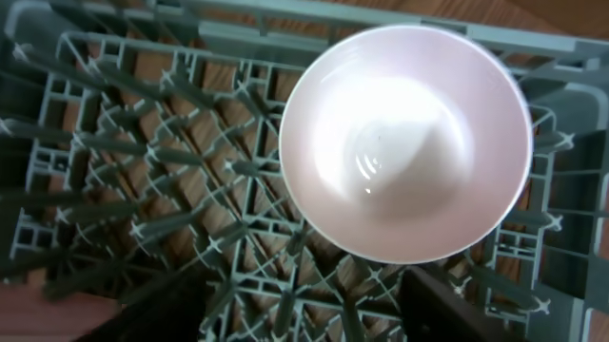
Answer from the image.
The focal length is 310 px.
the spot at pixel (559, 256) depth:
253 mm.
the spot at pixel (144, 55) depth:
304 mm.
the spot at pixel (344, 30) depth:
239 mm.
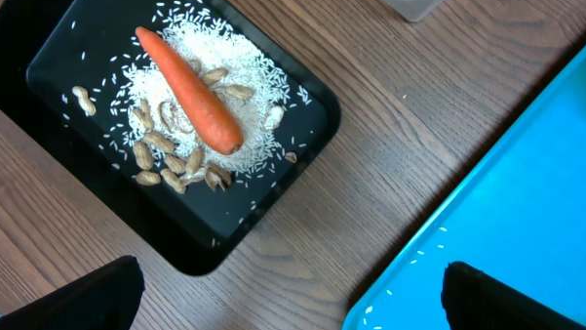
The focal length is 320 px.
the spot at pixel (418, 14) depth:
249 mm.
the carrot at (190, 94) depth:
241 mm.
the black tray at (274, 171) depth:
273 mm.
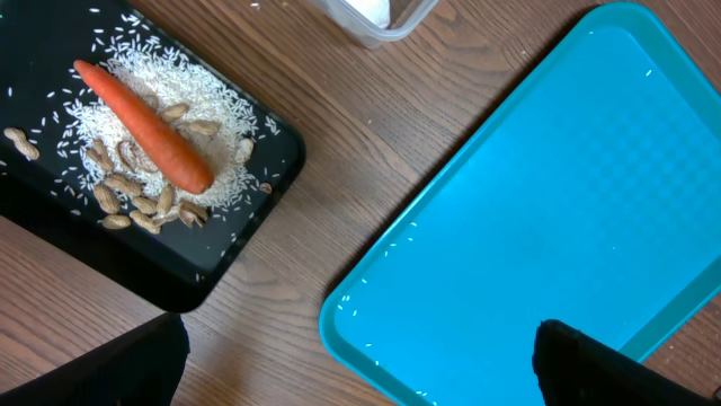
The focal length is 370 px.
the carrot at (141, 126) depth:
276 mm.
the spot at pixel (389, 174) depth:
331 mm.
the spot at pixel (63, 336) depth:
337 mm.
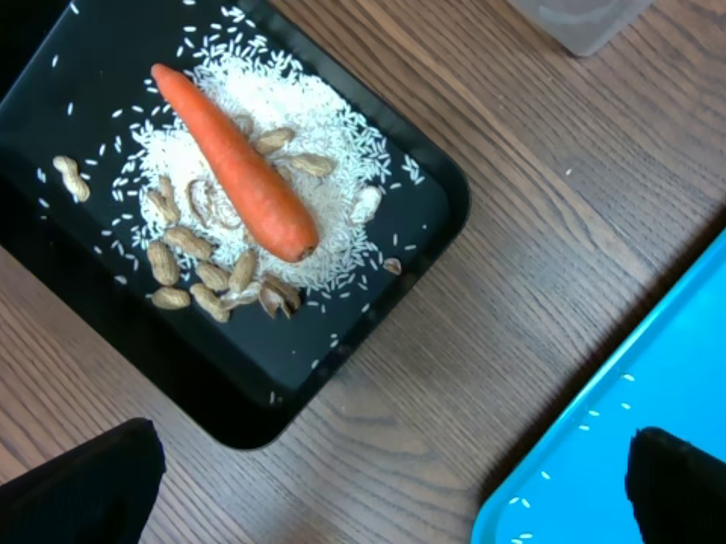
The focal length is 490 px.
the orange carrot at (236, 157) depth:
249 mm.
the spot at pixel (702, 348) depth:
246 mm.
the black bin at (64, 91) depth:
295 mm.
